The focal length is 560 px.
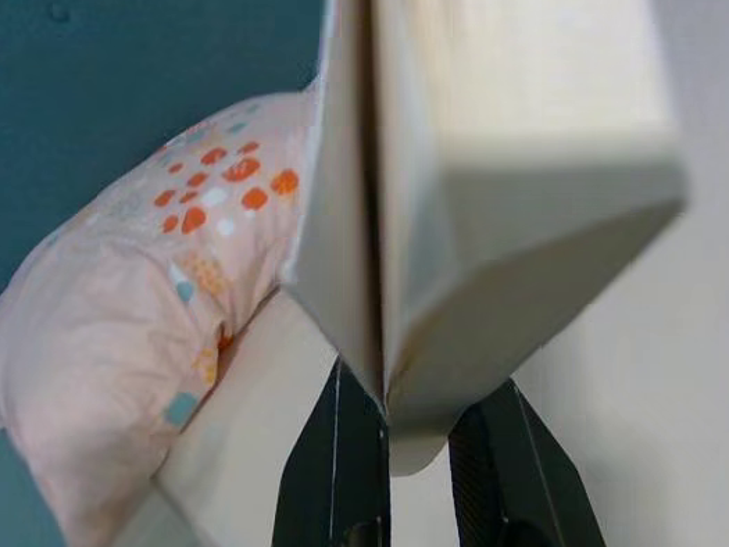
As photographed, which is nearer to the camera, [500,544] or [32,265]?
[500,544]

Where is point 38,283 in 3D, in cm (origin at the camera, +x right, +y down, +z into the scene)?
(-40.6, 1.3, 69.9)

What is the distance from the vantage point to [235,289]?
0.633 meters

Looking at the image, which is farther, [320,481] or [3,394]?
[3,394]

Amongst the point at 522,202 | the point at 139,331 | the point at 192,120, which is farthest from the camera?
the point at 192,120

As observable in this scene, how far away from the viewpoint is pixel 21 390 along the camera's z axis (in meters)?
0.591

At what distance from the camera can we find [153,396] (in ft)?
1.909

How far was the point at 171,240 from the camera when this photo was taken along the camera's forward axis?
632 mm

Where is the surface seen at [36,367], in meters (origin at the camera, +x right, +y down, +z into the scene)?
(-0.348, 0.100, 0.596)

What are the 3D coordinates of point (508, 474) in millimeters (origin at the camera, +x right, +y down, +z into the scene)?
(18, 25, 70)

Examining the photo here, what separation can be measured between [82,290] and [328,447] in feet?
2.130

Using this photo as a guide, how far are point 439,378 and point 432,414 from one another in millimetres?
17

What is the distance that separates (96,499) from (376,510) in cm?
57.2

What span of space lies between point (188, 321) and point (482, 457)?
0.570m

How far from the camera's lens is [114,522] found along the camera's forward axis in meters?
0.551

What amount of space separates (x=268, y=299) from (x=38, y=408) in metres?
0.263

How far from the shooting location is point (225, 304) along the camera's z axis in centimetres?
62.5

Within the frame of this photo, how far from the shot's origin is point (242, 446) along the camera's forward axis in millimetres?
544

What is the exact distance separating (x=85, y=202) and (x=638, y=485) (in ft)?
2.582

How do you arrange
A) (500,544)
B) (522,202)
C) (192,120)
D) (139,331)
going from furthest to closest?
1. (192,120)
2. (139,331)
3. (500,544)
4. (522,202)

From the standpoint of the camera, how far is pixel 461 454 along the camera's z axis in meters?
0.082

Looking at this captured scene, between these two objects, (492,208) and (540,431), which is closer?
(492,208)

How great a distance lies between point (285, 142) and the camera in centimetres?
71.0
